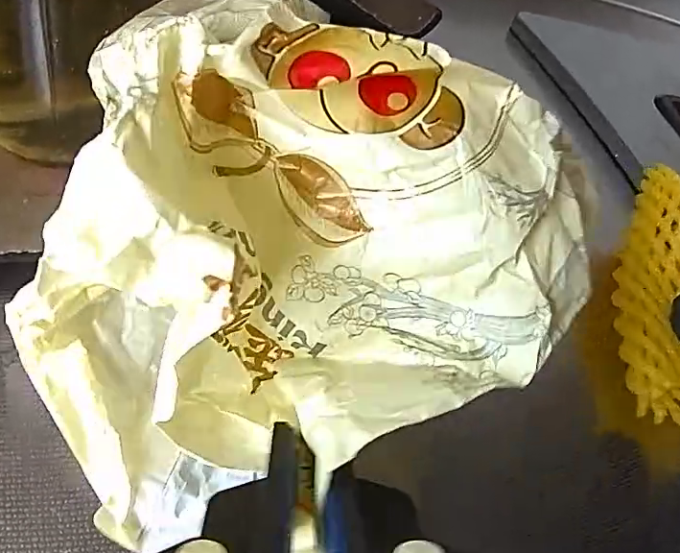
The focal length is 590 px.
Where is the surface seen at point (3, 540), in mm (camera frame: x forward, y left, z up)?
(104, 73, -57)

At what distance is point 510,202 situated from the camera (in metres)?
0.107

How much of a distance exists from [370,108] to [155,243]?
0.046m

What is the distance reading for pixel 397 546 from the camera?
0.259 feet

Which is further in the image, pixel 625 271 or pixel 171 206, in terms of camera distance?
pixel 625 271

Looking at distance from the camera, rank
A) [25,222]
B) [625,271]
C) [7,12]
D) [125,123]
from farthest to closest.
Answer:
[625,271] > [25,222] > [7,12] > [125,123]

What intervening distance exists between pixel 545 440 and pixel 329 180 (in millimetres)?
95

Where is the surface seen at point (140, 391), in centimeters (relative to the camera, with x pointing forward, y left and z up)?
(10.8, 3.9, -2.2)

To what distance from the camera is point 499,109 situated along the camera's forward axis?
0.355 feet

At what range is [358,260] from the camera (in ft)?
0.356

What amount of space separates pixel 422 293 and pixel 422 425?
0.165 ft

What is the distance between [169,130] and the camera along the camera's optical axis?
10.2 centimetres

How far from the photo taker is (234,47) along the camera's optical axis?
4.09 inches

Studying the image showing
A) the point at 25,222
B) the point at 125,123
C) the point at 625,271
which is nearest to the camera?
the point at 125,123

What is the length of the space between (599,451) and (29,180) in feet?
0.607

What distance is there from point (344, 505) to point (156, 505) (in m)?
0.039

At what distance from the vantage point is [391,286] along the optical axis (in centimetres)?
10.9

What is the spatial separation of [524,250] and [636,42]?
0.318 m

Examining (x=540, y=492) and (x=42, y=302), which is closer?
(x=42, y=302)

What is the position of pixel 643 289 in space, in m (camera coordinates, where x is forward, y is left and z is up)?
(0.169, -0.096, -0.004)

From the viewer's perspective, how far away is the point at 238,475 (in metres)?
0.104

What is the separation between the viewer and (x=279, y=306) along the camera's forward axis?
0.107 m

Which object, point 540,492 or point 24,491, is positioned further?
point 540,492
